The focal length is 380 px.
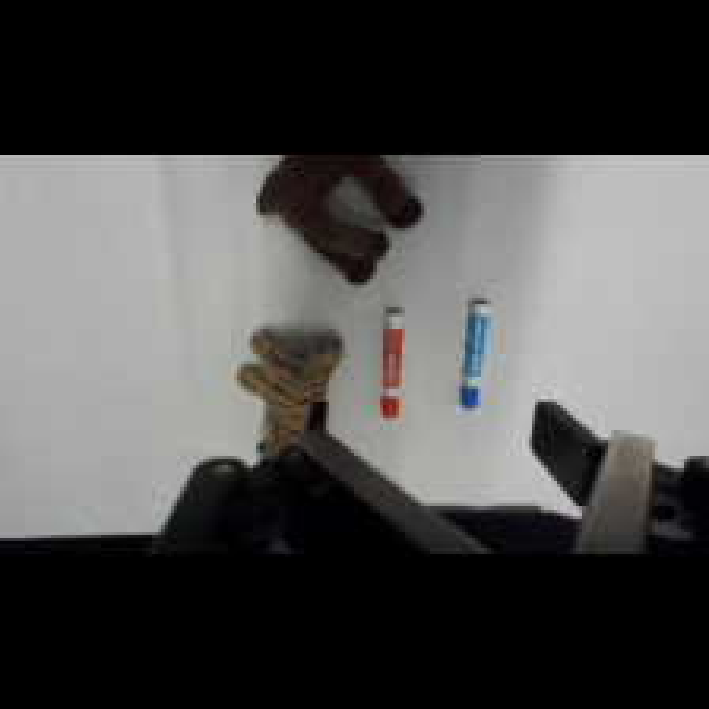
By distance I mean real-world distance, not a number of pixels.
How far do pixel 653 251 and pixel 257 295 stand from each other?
16.39 inches

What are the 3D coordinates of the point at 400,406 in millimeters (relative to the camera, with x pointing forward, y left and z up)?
(444, -52, -55)

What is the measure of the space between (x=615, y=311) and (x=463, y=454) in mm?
235

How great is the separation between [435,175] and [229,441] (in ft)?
1.180

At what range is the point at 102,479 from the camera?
0.451 meters

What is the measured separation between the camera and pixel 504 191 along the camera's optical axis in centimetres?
37.2

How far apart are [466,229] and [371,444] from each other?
26.2 centimetres

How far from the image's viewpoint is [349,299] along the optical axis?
1.306ft

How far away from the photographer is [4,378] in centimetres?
40.1

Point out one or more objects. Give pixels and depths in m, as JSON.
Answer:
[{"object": "red marker", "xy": [390, 362], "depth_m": 0.410}, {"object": "blue marker", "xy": [473, 352], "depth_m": 0.415}, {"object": "larger dark brown toy animal", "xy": [308, 200], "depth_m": 0.342}, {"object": "tiger", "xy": [289, 381], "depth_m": 0.355}]

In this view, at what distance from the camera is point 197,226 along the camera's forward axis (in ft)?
1.194

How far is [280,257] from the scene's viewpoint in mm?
379

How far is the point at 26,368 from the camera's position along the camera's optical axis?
39.9 centimetres

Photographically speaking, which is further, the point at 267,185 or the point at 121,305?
the point at 121,305

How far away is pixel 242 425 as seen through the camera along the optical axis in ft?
1.440

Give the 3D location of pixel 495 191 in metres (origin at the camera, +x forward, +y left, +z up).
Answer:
(0.372, -0.135, 0.164)

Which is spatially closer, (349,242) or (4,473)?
(349,242)

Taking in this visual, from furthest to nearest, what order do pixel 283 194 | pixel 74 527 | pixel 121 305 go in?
pixel 74 527
pixel 121 305
pixel 283 194
